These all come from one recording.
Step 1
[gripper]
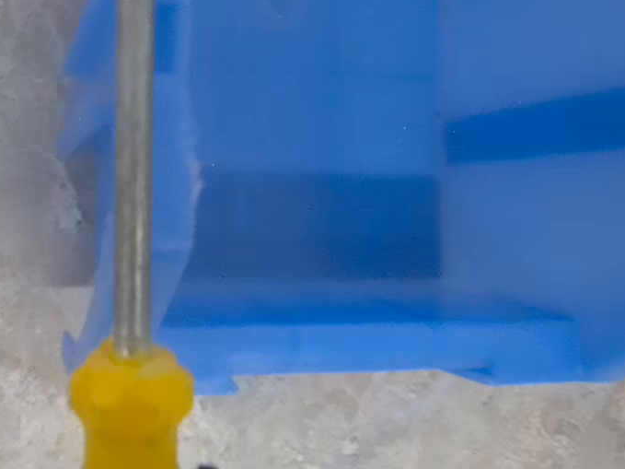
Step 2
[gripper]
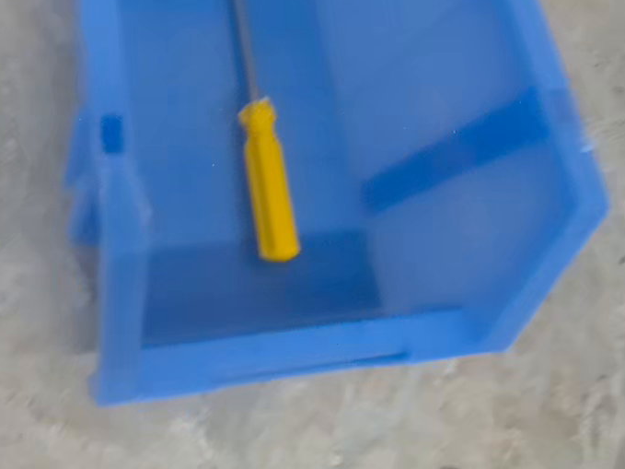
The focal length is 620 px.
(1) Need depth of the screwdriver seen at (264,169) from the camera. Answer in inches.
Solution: roughly 11.2 in
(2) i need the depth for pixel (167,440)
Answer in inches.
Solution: roughly 10.2 in
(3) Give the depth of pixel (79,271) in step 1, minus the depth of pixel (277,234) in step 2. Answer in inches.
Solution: -3.5 in
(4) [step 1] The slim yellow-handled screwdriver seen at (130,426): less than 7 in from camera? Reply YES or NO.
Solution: YES
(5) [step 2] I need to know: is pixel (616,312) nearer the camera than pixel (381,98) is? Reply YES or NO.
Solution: NO
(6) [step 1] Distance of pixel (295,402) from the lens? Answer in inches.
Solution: roughly 9.0 in
